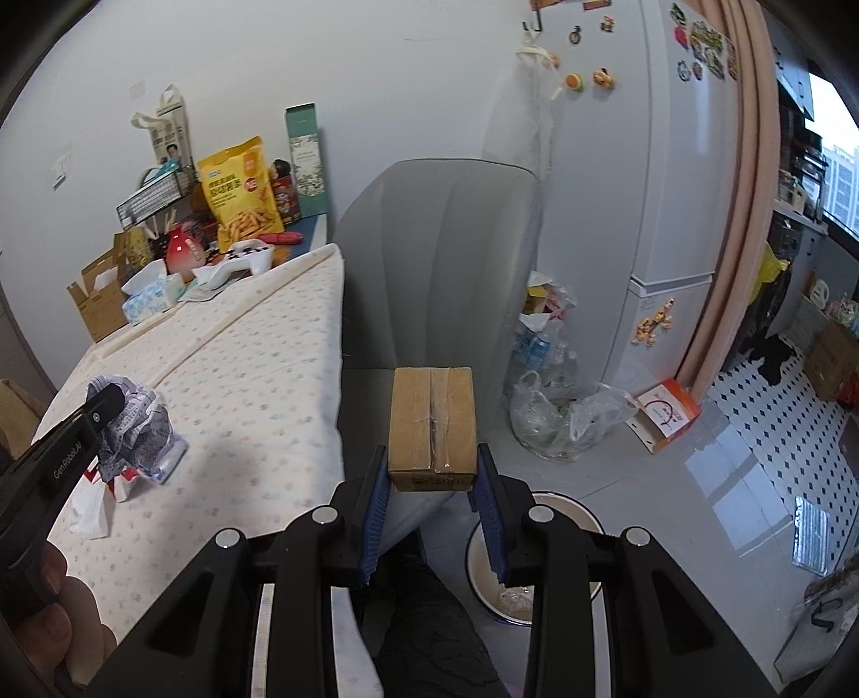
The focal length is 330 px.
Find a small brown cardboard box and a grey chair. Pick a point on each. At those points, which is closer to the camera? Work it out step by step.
Small brown cardboard box: at (433, 424), depth ~ 11.8 cm
Grey chair: at (439, 269), depth ~ 57.2 cm
Comparison: 11.8 < 57.2
Closer to the camera: small brown cardboard box
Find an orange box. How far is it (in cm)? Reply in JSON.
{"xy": [665, 414], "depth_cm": 96.1}
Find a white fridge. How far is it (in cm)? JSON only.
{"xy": [643, 188], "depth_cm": 59.0}
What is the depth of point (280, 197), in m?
0.759
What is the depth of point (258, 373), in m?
0.343
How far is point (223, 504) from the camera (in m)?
0.221
